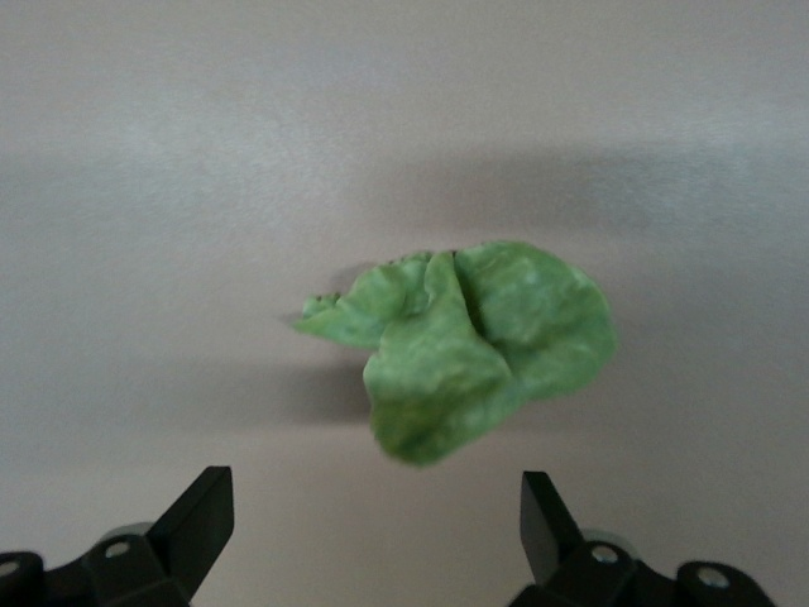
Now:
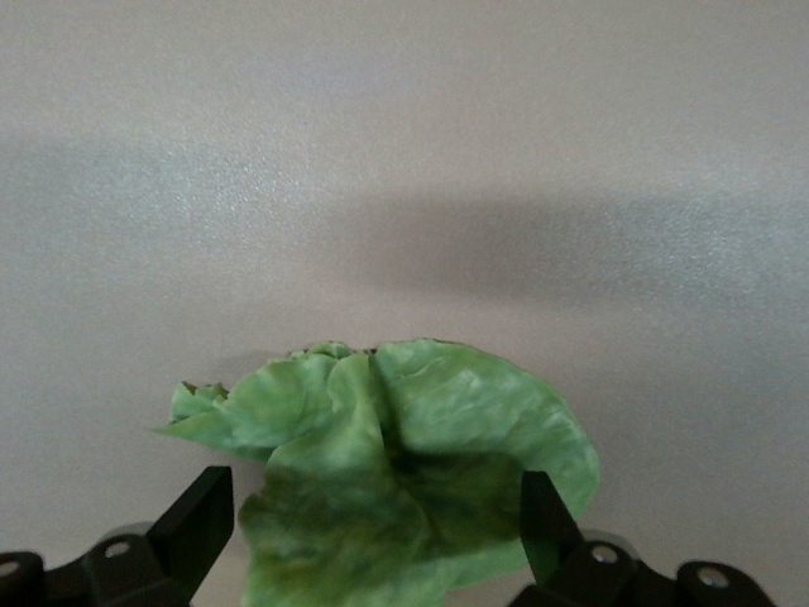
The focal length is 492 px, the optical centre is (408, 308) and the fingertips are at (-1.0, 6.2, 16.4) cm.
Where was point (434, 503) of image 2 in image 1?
[507, 354]
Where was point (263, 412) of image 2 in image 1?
[375, 304]
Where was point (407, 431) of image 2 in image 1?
[484, 309]
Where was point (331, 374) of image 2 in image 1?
[426, 272]
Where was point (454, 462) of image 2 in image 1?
[520, 328]
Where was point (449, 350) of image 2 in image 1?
[510, 246]
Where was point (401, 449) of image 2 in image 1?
[481, 322]
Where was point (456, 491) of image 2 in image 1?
[525, 348]
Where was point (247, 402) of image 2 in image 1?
[362, 298]
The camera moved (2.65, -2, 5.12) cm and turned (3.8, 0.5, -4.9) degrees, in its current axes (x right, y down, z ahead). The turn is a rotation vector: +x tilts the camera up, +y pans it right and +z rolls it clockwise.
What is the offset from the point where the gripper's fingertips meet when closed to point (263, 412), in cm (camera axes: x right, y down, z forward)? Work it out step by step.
Match in image 1: (375, 304)
Lens distortion: small
With the camera's turn undone = (375, 304) rotated by (-3.8, -0.5, 4.9) degrees = (370, 334)
Disparity in x = 370 - 263 = 107 px
Pixels from centre = 370 - 408 = -38 px
Depth = (focal length * move right - pixels from centre * move ahead) / disparity = (492 * 2.65 - (-38) * 5.12) / 107 = (1303.8 - (-194.56)) / 107 = 1498.36 / 107 = 14.0 cm
Right of the camera = (x - centre x) * depth / focal length = (263 - 408) * 14.0 / 492 = -4.1 cm
Down from the camera = (y - centre y) * depth / focal length = (412 - 308) * 14.0 / 492 = 3.0 cm
Offset = (right, down, depth) - fingertips = (-4.1, 3.0, 14.0) - (-1.0, 6.2, 16.4) = (-3.1, -3.2, -2.4) cm
Between the fingers? no
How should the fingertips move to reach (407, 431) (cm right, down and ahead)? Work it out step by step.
Match in image 1: (484, 309)
Lens distortion: small
With the camera's turn undone = (484, 309) rotated by (-3.8, -0.5, 4.9) degrees = (478, 348)
Disparity in y = 348 - 431 = -83 px
Pixels from centre = 348 - 308 = 40 px
Depth = (focal length * move down - pixels from centre * move ahead) / disparity = (492 * (-2) - 40 * 5.12) / (-83) = (-984 - 204.8) / (-83) = -1188.8 / (-83) = 14.3 cm
Right of the camera = (x - centre x) * depth / focal length = (407 - 408) * 14.3 / 492 = 0.0 cm
Down from the camera = (y - centre y) * depth / focal length = (431 - 308) * 14.3 / 492 = 3.6 cm
Offset = (right, down, depth) - fingertips = (0.0, 3.6, 14.3) - (-1.0, 6.2, 16.4) = (1.0, -2.6, -2.1) cm
Between the fingers? no
